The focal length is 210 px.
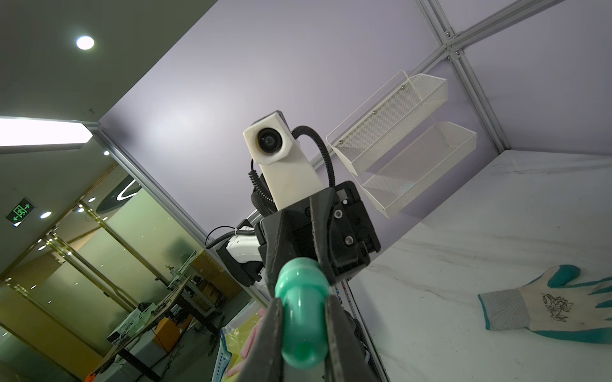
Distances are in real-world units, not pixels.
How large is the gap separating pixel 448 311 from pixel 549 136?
0.573m

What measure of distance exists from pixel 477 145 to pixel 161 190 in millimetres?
1118

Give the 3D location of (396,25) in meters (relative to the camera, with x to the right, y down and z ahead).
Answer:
(0.294, -0.468, 0.668)

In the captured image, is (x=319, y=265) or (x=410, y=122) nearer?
(x=319, y=265)

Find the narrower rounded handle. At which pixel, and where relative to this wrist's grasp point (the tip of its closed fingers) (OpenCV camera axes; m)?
(303, 325), offset (0.000, -0.004, -0.017)

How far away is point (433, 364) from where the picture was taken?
0.439 meters

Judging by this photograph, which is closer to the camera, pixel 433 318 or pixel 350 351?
pixel 350 351

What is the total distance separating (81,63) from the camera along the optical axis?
68.47 inches

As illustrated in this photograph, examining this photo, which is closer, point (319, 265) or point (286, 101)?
point (319, 265)

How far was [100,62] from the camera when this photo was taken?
1.848 m

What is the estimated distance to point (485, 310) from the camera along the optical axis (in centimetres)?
43.8

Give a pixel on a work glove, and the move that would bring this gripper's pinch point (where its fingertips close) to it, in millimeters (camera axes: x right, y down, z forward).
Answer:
(546,304), offset (440, 149, 291)

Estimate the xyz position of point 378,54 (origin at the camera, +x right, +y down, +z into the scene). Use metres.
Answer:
(0.243, -0.392, 0.682)

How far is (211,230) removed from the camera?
76.7 centimetres

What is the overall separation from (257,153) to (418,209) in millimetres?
772

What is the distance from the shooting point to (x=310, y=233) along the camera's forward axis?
184mm

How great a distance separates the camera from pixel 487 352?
1.308ft

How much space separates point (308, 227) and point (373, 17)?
73.5cm

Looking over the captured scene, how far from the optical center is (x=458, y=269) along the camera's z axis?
1.799 ft
